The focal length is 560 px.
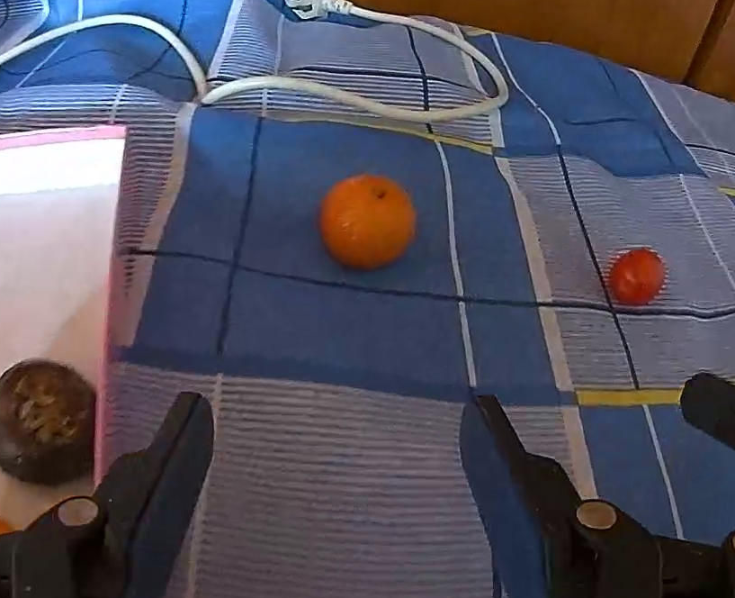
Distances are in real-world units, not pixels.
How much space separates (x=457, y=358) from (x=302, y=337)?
0.197 ft

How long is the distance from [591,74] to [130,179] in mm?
339

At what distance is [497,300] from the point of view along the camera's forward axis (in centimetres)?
23.5

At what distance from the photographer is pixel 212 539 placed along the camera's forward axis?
0.15 metres

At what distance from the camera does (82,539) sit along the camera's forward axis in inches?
2.61

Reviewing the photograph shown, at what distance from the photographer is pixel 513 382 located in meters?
0.21

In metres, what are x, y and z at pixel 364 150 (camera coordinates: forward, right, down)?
(0.269, -0.001, -0.073)

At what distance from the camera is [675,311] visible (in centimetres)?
24.8

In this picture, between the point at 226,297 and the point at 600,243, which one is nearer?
the point at 226,297

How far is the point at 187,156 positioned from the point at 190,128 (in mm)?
15

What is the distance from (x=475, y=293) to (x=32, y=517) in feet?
0.63

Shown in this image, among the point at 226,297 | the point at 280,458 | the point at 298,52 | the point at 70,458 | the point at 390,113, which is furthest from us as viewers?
the point at 298,52

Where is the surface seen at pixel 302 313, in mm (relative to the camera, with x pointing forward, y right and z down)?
(212, -25, 6)

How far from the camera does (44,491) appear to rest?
0.475ft

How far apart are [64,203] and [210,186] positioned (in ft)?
0.22

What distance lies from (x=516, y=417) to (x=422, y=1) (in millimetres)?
339

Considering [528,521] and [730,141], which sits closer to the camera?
[528,521]

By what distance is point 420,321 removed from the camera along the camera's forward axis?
0.22 metres

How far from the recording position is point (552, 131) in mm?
311

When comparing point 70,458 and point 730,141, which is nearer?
point 70,458

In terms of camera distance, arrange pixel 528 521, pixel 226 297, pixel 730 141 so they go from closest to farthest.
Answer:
pixel 528 521 → pixel 226 297 → pixel 730 141

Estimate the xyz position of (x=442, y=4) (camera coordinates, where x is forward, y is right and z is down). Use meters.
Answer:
(0.396, 0.063, -0.233)

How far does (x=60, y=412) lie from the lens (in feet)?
0.46
